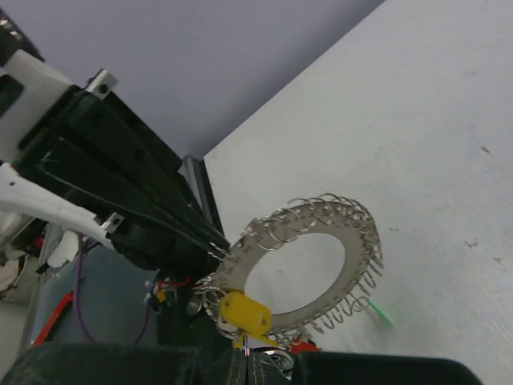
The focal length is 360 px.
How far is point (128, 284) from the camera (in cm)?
65.6
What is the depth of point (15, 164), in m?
0.188
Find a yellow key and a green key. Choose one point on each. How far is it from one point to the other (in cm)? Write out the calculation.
Yellow key: at (244, 312), depth ~ 26.3 cm
Green key: at (378, 313), depth ~ 35.3 cm
Offset across the image ~ 13.7 cm
Depth offset = 35.3 - 26.3 = 9.0 cm
Distance = sqrt(offset across the image**2 + depth offset**2) = sqrt(13.7**2 + 9.0**2) = 16.4 cm
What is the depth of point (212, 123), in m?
0.789
